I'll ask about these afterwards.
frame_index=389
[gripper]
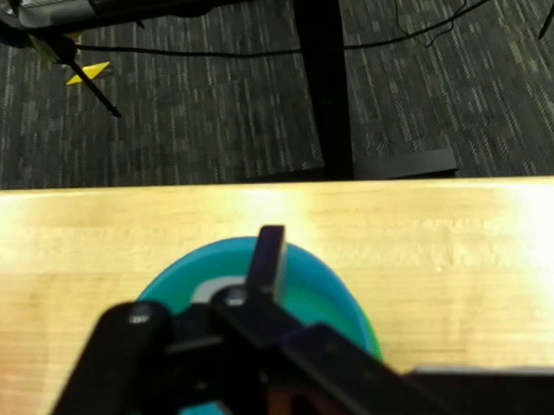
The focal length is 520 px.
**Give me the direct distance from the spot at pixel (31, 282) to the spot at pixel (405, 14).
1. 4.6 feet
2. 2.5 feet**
1. 4.6 feet

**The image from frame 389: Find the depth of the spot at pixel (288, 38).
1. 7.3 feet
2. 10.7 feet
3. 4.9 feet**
3. 4.9 feet

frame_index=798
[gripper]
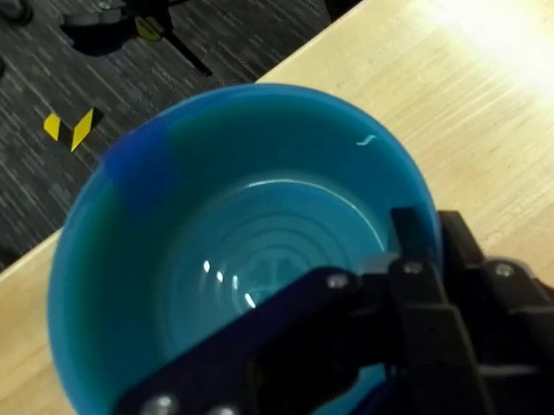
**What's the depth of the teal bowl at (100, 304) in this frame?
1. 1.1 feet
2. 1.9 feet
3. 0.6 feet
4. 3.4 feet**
3. 0.6 feet

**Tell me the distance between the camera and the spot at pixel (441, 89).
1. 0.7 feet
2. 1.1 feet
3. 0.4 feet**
2. 1.1 feet

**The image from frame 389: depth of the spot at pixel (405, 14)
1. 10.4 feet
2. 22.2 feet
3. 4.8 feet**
3. 4.8 feet

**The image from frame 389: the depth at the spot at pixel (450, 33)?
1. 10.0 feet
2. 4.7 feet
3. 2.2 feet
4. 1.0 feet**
2. 4.7 feet

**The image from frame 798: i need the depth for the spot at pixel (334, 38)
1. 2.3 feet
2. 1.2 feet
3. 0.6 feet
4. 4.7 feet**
2. 1.2 feet

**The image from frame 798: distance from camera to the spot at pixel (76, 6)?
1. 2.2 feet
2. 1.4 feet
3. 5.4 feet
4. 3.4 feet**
3. 5.4 feet

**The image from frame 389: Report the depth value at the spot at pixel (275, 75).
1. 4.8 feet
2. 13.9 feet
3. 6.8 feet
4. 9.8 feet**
1. 4.8 feet

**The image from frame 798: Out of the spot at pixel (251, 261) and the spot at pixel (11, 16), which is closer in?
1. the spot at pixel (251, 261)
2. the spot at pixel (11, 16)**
1. the spot at pixel (251, 261)

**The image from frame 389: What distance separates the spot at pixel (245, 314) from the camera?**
0.4 feet

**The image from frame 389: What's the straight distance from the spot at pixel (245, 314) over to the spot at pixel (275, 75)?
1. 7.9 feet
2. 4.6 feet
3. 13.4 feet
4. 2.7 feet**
2. 4.6 feet

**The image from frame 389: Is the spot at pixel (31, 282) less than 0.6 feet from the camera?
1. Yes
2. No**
2. No

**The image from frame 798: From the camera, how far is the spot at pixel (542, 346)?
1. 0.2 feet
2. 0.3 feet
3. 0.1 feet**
2. 0.3 feet

